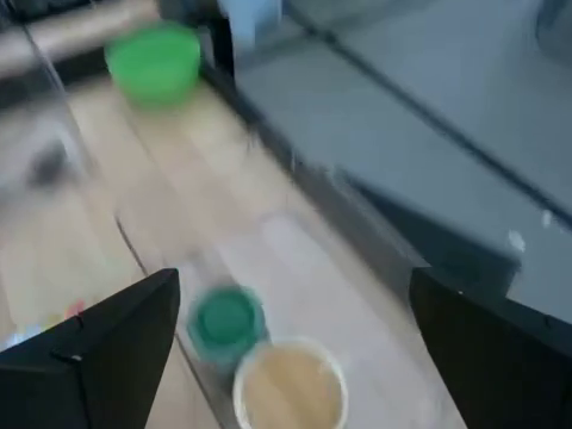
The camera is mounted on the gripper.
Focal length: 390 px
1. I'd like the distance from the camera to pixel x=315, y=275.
35.9 cm
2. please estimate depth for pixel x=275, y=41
215.5 cm
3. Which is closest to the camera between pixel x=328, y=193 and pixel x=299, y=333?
pixel x=299, y=333
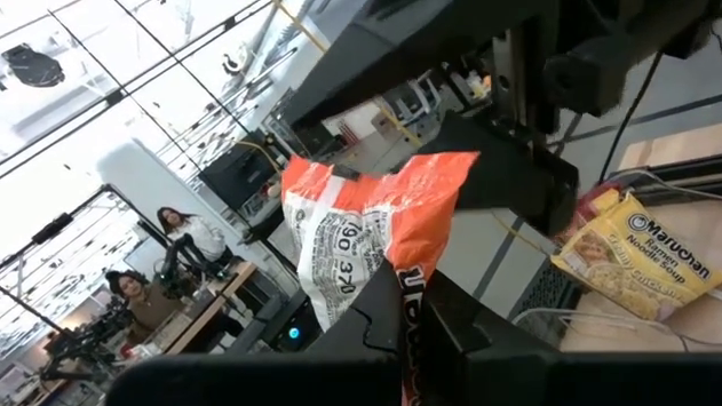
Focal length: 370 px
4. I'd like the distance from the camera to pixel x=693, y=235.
47.6 cm
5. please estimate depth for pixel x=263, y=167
296.3 cm
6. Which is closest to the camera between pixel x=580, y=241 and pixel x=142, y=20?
pixel x=580, y=241
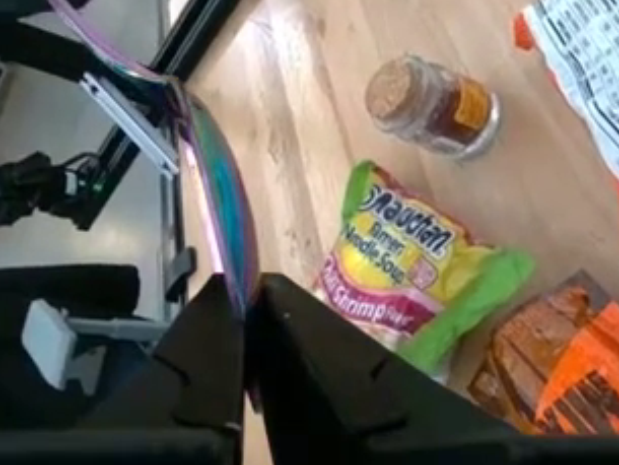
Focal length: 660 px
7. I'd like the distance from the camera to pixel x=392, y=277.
31.2 cm
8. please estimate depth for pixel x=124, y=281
155.6 cm
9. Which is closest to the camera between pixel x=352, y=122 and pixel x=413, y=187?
pixel x=413, y=187
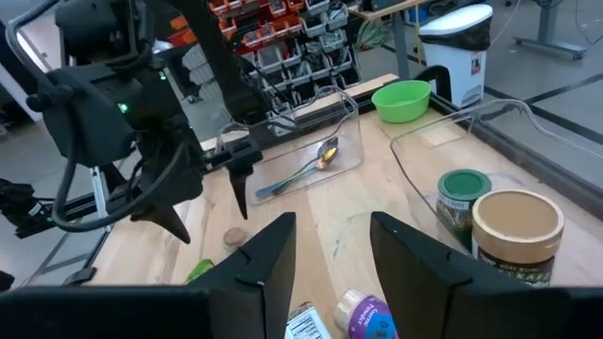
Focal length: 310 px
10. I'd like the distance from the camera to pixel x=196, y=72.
252.3 cm
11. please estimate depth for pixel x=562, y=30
263.4 cm
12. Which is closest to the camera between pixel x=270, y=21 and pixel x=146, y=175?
pixel x=146, y=175
